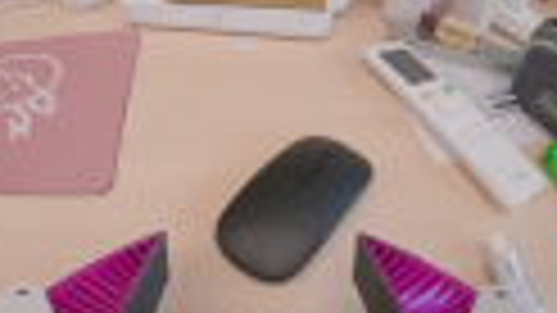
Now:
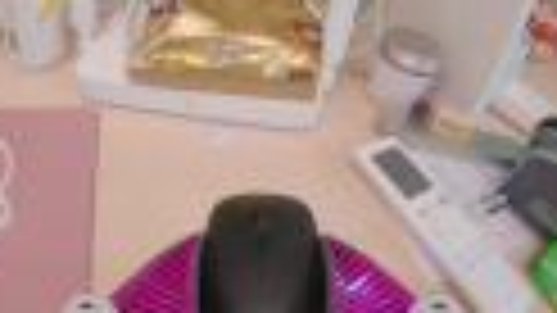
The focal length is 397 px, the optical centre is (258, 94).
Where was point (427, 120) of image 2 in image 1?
[436, 32]
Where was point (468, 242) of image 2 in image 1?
[473, 123]
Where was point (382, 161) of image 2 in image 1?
[390, 58]
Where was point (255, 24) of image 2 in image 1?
out of view
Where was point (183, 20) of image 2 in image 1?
out of view
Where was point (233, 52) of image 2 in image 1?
out of view
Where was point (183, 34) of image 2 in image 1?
out of view
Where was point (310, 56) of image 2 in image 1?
out of view
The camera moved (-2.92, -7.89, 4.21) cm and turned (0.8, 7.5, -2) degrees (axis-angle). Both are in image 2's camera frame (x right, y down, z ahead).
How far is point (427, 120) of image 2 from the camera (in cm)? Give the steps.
Match in image 1: (436, 32)
Lens distortion: too large to triangulate
Depth ~ 35.6 cm
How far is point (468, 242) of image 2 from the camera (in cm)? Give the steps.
Match in image 1: (473, 123)
Lens distortion: too large to triangulate
Depth ~ 25.0 cm
